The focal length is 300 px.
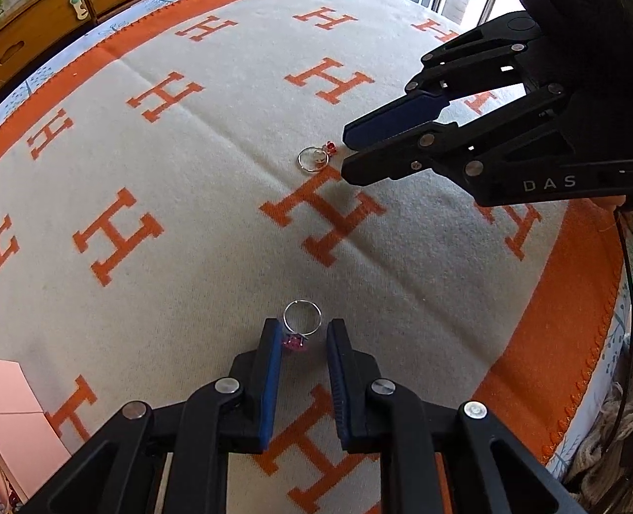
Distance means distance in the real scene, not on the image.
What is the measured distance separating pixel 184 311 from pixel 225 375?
0.035 meters

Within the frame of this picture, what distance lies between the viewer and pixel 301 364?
124mm

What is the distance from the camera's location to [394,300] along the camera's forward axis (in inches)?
5.37

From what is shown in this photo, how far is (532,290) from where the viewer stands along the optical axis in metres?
0.143

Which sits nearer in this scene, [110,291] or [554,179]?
[554,179]

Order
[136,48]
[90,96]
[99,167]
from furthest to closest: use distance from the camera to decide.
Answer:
[136,48]
[90,96]
[99,167]

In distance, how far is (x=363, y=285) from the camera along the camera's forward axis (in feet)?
0.453

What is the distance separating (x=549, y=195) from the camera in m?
0.078

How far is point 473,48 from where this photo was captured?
0.114m

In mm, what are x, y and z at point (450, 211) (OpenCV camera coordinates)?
(75, -25, 156)

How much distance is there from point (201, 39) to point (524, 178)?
0.879ft

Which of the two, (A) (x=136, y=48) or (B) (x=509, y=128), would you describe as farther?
(A) (x=136, y=48)

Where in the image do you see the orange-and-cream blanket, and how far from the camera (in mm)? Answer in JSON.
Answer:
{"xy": [202, 194], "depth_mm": 149}

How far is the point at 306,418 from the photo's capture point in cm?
11.6

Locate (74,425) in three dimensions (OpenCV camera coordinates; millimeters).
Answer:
(-123, 88, 100)

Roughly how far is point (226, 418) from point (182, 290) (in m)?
0.080

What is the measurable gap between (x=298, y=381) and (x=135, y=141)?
17.2 cm

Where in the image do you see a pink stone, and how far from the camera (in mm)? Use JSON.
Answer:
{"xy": [299, 328], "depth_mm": 129}

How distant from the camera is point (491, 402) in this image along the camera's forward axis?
0.121m
